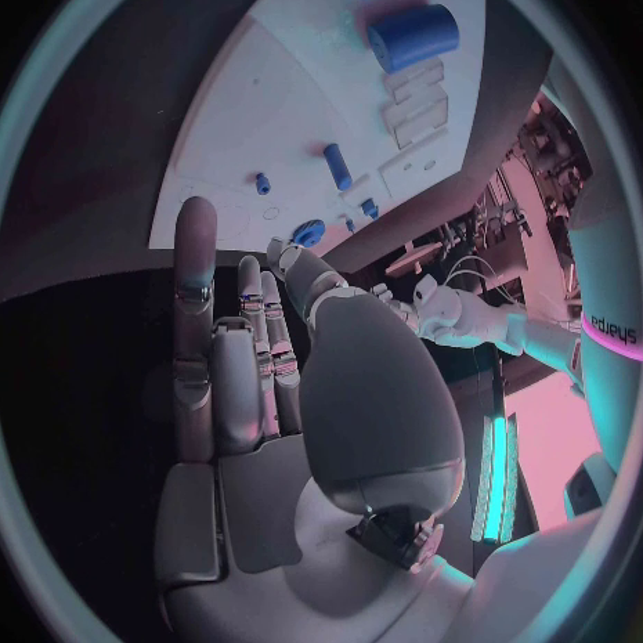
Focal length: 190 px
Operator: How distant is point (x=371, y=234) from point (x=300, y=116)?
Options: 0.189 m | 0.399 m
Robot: 0.399 m
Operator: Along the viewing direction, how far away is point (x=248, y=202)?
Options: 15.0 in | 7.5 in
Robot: 7.5 in
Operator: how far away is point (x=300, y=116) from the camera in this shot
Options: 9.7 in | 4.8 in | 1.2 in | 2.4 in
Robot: 4.8 in
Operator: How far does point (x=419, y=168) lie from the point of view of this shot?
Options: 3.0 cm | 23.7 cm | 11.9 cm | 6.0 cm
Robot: 23.7 cm
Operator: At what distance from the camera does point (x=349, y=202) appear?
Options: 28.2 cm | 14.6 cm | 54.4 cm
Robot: 28.2 cm
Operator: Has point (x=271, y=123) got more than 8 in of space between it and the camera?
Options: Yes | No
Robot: No
